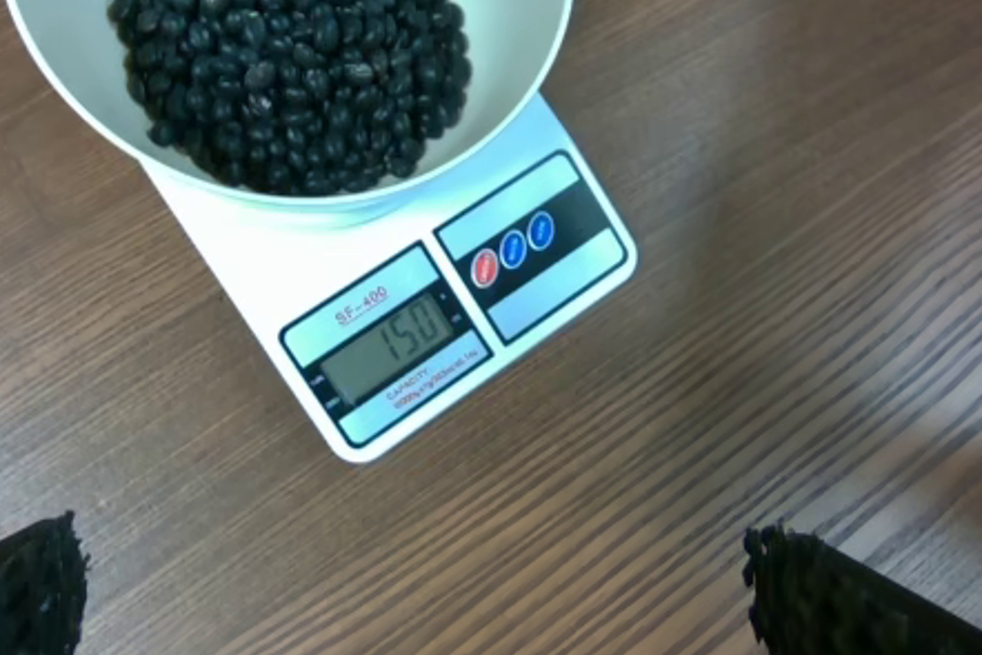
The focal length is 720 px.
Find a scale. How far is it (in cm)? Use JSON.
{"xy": [396, 305], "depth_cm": 28.4}
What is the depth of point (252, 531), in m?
0.28
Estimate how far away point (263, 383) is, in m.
0.29
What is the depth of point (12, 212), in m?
0.28
